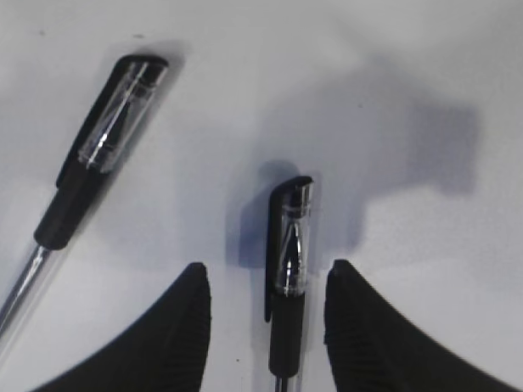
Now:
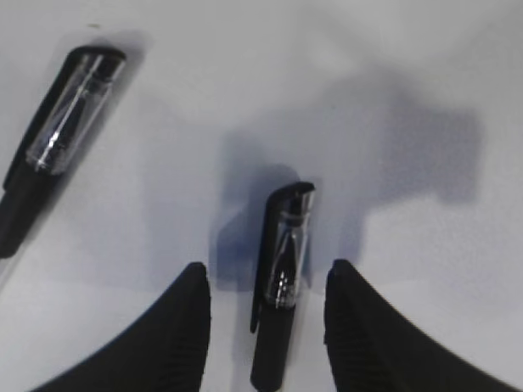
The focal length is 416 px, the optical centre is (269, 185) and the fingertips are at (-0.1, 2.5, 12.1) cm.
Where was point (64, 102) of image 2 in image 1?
[112, 106]
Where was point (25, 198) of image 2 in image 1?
[76, 195]
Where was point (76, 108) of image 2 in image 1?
[124, 111]
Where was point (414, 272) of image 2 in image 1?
[417, 259]
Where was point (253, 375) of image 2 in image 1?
[270, 362]
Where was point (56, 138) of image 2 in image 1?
[105, 139]
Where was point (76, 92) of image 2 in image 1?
[124, 97]
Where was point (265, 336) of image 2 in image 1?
[278, 325]
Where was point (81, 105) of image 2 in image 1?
[128, 109]
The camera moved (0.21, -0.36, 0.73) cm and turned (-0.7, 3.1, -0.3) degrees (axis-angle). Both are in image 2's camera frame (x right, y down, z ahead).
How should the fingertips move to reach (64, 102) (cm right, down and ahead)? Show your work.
Same point in image 1: (112, 106)
Lens distortion: small
Corrected for the turn = (112, 106) rotated by (0.7, -3.1, 0.3) degrees = (86, 98)
Parallax in x = 86 - 64 = 22 px
Pixels from centre = 86 - 269 = -183 px
Depth = (focal length · move right - pixels from centre · move ahead) / parallax = (416 · 0.21 - (-183) · 0.73) / 22 = (87.36 - (-133.59)) / 22 = 220.95 / 22 = 10.0 cm
Right of the camera = (x - centre x) · depth / focal length = (64 - 269) · 10.0 / 416 = -4.9 cm
Down from the camera = (y - centre y) · depth / focal length = (102 - 185) · 10.0 / 416 = -2.0 cm
Offset = (right, down, depth) - fingertips = (-4.9, -2.0, 10.0) - (-0.1, 2.5, 12.1) = (-4.8, -4.5, -2.1) cm
Between the fingers? no
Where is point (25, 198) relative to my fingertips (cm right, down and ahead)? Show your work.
Same point in image 1: (76, 195)
Lens distortion: small
Corrected for the turn = (76, 195) rotated by (0.7, -3.1, 0.3) degrees = (48, 189)
Parallax in x = 48 - 25 = 23 px
Pixels from centre = 48 - 269 = -221 px
Depth = (focal length · move right - pixels from centre · move ahead) / parallax = (416 · 0.21 - (-221) · 0.73) / 23 = (87.36 - (-161.33)) / 23 = 248.69 / 23 = 10.8 cm
Right of the camera = (x - centre x) · depth / focal length = (25 - 269) · 10.8 / 416 = -6.3 cm
Down from the camera = (y - centre y) · depth / focal length = (198 - 185) · 10.8 / 416 = 0.3 cm
Offset = (right, down, depth) - fingertips = (-6.3, 0.3, 10.8) - (-0.1, 2.5, 12.1) = (-6.2, -2.2, -1.3) cm
Between the fingers? no
